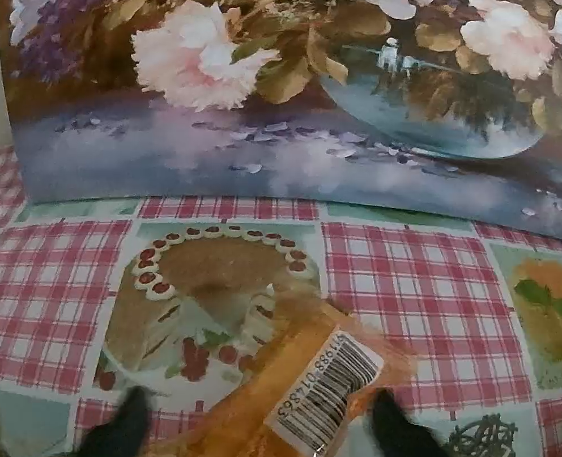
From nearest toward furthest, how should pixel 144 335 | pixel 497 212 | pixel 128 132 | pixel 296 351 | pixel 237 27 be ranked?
1. pixel 296 351
2. pixel 144 335
3. pixel 237 27
4. pixel 128 132
5. pixel 497 212

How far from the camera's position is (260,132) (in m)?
0.214

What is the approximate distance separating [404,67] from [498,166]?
0.324 ft

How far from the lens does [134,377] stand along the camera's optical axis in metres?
0.143

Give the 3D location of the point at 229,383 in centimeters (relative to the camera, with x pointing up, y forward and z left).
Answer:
(-6.9, 14.5, 2.3)

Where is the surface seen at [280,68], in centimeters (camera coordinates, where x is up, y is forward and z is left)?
(9.7, 19.4, -0.1)

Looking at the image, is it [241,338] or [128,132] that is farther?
[128,132]

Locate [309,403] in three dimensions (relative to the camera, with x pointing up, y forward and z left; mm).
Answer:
(-54, 99, -10)

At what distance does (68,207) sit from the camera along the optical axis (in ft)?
0.757

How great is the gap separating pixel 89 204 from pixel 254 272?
5.55 inches

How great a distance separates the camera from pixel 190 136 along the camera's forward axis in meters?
0.215

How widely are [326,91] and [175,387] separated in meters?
0.184

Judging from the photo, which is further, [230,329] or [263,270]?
[263,270]

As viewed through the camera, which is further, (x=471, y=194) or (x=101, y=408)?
(x=471, y=194)

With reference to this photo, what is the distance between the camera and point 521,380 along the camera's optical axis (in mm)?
150

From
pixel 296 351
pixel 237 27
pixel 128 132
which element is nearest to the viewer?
pixel 296 351

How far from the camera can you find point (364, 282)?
192 millimetres

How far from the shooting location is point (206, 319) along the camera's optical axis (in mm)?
168

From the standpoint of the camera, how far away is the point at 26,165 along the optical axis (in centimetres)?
21.6

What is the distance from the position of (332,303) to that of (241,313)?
0.049 meters

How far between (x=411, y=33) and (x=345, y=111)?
69mm

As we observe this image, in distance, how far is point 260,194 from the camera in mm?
235
